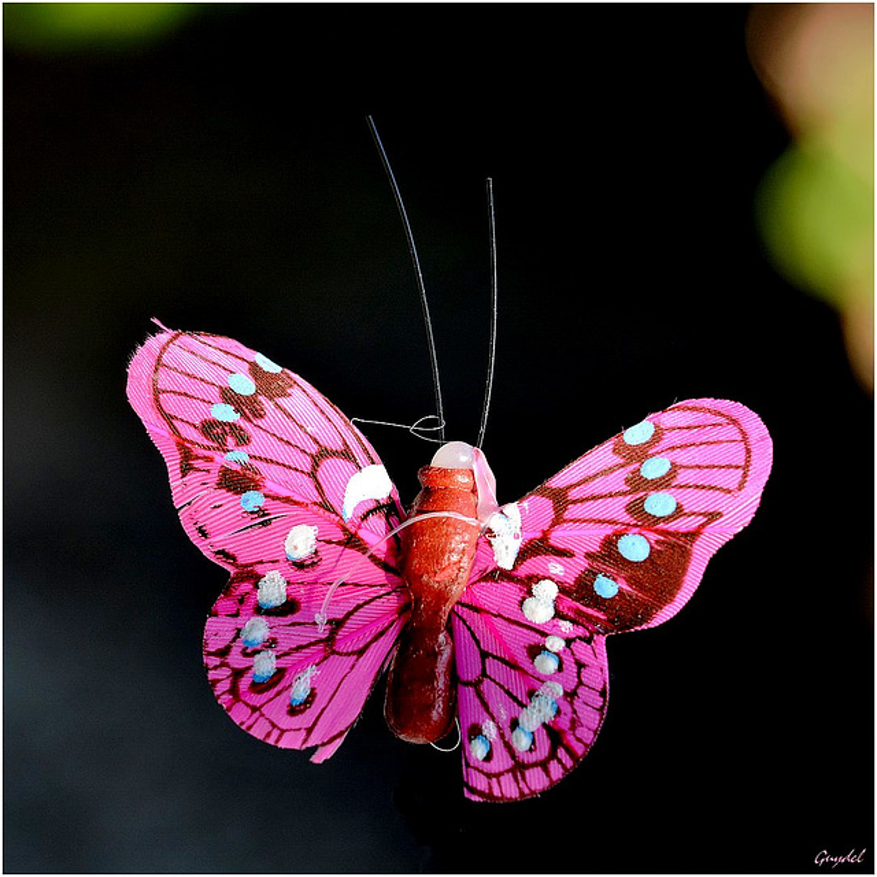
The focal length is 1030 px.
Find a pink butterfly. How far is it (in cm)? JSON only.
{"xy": [358, 561], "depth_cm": 11.3}
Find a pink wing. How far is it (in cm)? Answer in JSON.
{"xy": [276, 536], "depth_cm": 11.4}
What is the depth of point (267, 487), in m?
0.11
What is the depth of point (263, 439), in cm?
11.4
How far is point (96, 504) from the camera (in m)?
0.13
